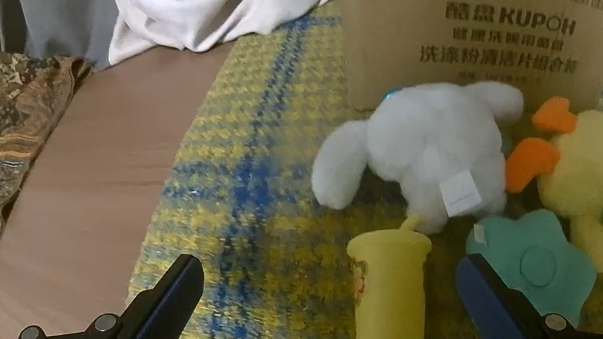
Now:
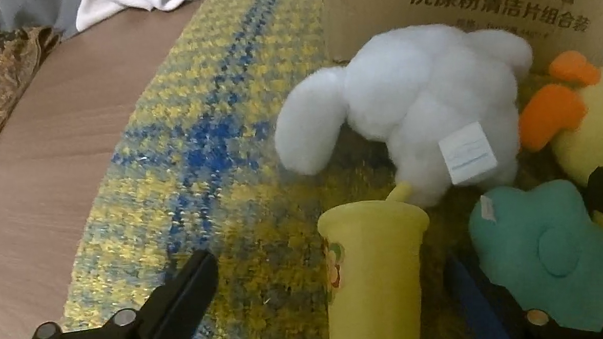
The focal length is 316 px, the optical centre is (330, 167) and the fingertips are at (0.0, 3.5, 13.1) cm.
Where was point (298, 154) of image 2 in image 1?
[330, 192]
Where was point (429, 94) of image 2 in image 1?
[433, 145]
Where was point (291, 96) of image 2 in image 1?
[324, 145]
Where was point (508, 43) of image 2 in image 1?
[502, 94]
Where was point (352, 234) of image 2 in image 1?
[374, 255]
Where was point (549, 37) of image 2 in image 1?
[541, 80]
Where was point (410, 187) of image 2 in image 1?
[418, 218]
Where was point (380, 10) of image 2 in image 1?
[395, 66]
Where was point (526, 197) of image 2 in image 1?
[514, 224]
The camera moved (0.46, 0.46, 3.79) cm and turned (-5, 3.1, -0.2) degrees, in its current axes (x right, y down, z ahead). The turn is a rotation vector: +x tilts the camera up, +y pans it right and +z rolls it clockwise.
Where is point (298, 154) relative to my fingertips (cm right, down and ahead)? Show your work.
Same point in image 1: (330, 192)
Lens distortion: small
Without the rotation = (330, 192) rotated by (5, -3.1, 0.2) degrees = (313, 164)
Parallax in x = 313 − 298 = 15 px
Pixels from centre = 313 − 330 = -17 px
Depth = (focal length × move right − pixels from centre × move ahead) / parallax = (316 × 0.46 − (-17) × 3.79) / 15 = (145.36 − (-64.43)) / 15 = 209.79 / 15 = 14.0 cm
Right of the camera = (x − centre x) × depth / focal length = (298 − 330) × 14.0 / 316 = -1.4 cm
Down from the camera = (y − centre y) × depth / focal length = (154 − 167) × 14.0 / 316 = -0.6 cm
Offset = (right, down, depth) − fingertips = (-1.4, -0.6, 14.0) − (0.0, 3.5, 13.1) = (-1.4, -4.1, 0.9) cm
Between the fingers? no
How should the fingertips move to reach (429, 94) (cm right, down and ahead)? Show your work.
Same point in image 1: (433, 145)
Lens distortion: too large to triangulate
Estimated depth ≈ 11.3 cm
Right of the camera ≈ 3.7 cm
Down from the camera ≈ -2.8 cm
Offset = (right, down, depth) − fingertips = (3.7, -2.8, 11.3) − (0.0, 3.5, 13.1) = (3.7, -6.3, -1.8) cm
Between the fingers? no
